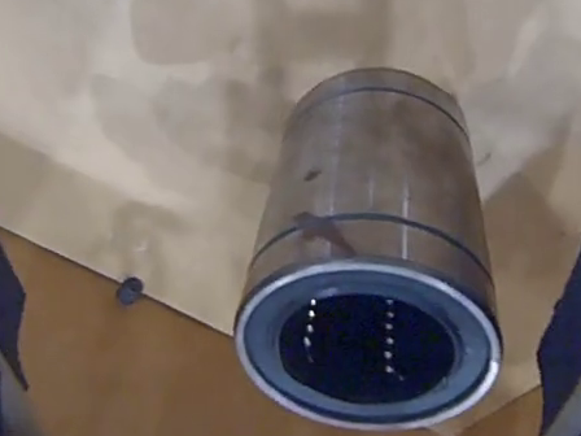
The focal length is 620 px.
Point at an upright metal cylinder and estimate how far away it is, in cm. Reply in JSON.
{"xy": [363, 242], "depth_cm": 11.4}
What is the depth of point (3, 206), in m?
0.20
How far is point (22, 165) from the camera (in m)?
0.19
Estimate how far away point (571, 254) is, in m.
0.19
